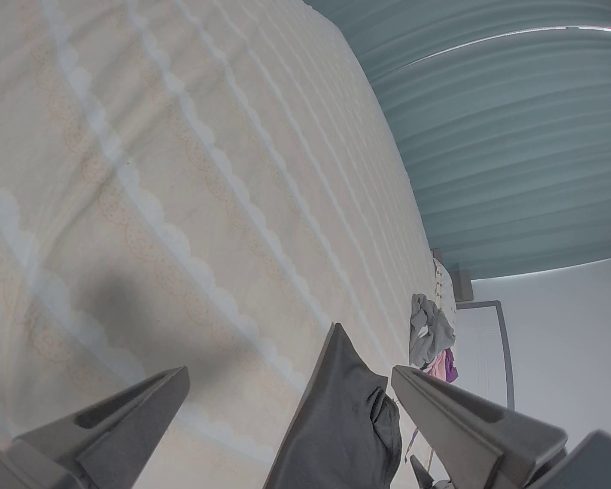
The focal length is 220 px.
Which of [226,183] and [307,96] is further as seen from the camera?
[307,96]

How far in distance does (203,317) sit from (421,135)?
1610 mm

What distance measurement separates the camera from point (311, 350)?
0.733ft

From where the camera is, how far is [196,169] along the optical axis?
15.8 cm

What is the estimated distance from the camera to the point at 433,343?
0.554 m

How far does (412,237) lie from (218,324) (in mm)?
871

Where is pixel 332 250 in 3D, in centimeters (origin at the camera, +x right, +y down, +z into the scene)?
(3.7, 0.8, 29.9)

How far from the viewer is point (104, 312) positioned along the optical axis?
0.090 metres

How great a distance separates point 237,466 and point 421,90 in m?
1.696

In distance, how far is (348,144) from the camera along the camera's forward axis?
17.49 inches

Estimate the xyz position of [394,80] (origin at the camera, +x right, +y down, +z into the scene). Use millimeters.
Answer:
(557, -1012, 1167)

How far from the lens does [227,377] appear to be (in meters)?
0.142

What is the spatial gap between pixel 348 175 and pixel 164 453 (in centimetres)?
43.6

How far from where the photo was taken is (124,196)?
0.112m

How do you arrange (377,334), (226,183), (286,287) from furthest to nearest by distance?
(377,334)
(286,287)
(226,183)

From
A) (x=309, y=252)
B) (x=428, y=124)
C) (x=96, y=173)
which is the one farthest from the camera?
(x=428, y=124)

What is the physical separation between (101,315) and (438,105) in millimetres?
1670

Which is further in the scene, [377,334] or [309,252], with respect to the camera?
[377,334]

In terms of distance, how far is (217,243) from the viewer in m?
0.163

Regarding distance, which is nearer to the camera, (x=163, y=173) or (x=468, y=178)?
(x=163, y=173)

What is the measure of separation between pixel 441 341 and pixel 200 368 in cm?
66.6

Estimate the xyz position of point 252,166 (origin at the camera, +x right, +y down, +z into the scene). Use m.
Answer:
(-0.051, -0.076, 0.208)

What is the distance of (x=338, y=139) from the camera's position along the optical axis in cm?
40.6
